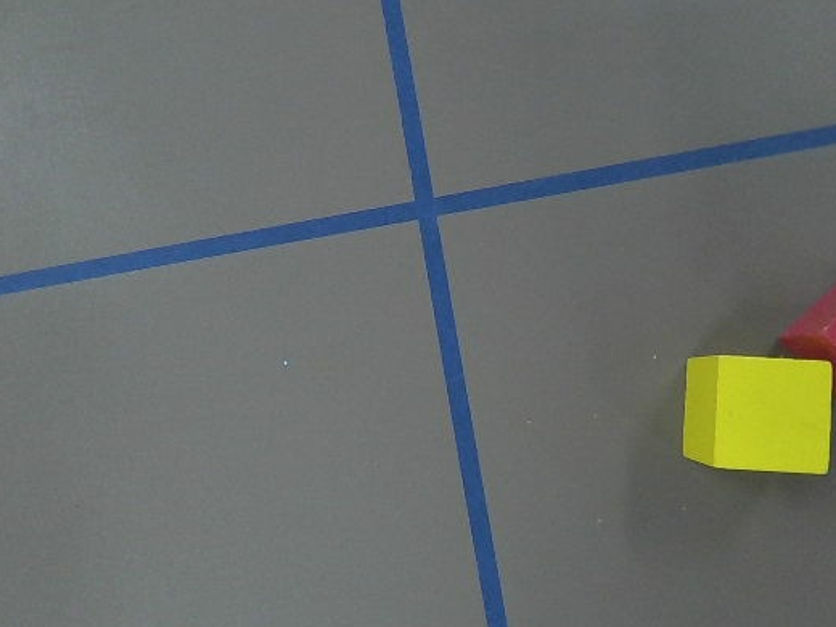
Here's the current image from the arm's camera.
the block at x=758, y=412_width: 0.063 m.
